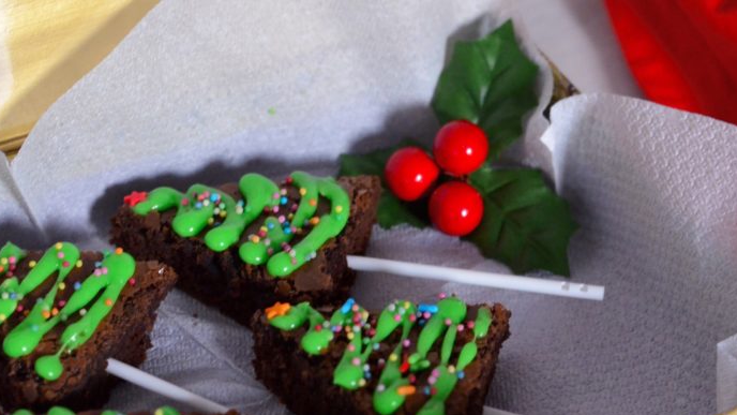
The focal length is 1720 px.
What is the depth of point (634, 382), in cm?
47.3
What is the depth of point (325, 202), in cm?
49.4
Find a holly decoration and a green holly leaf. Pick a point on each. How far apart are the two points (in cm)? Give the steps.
Holly decoration: pixel (465, 157), depth ~ 50.6 cm
Green holly leaf: pixel (490, 87), depth ~ 52.2 cm
Difference in the image plane ~ 2.4 cm
Depth difference = 52.2 - 50.6 = 1.6 cm
Distance = sqrt(difference in the image plane**2 + depth difference**2) = sqrt(2.4**2 + 1.6**2) = 2.9 cm
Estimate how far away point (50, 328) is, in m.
0.457
